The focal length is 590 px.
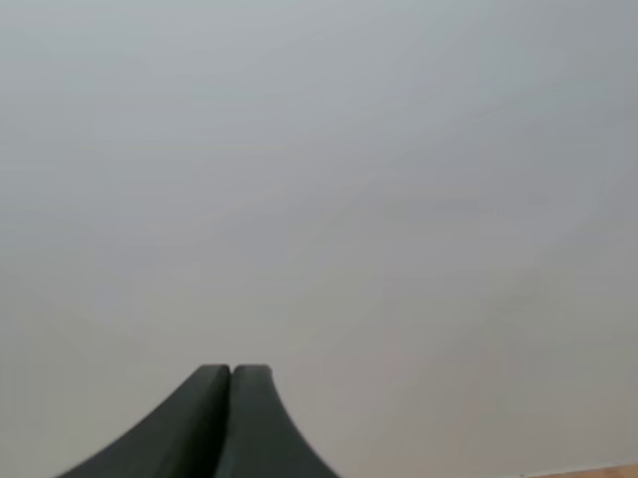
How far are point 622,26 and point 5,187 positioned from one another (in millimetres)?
433

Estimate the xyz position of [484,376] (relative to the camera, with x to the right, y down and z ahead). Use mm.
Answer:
(134, 111, 478)

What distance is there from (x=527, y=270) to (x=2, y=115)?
391mm

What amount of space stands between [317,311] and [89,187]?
0.626 ft

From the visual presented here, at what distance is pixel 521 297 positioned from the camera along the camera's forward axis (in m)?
0.45

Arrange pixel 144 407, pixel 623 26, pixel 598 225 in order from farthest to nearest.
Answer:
1. pixel 144 407
2. pixel 598 225
3. pixel 623 26

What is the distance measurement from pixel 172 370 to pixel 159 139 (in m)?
0.19

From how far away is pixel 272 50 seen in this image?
1.255ft

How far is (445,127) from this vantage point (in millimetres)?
404

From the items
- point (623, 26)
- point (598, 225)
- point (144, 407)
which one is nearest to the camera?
point (623, 26)

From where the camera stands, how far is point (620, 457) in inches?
19.99

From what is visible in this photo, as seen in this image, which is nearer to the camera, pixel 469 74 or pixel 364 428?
pixel 469 74

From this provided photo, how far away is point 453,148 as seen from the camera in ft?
1.34

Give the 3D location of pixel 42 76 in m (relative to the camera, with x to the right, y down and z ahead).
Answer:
(-0.184, -0.109, 0.383)

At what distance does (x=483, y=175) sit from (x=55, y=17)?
1.002 ft

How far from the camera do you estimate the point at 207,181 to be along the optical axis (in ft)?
1.35

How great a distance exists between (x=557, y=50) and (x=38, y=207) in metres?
0.37

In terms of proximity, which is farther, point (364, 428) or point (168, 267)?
point (364, 428)

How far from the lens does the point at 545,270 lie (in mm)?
445

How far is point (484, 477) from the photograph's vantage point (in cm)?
51.3

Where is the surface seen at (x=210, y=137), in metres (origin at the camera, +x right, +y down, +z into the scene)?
(-0.075, -0.069, 0.401)

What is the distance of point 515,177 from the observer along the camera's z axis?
41.8 cm
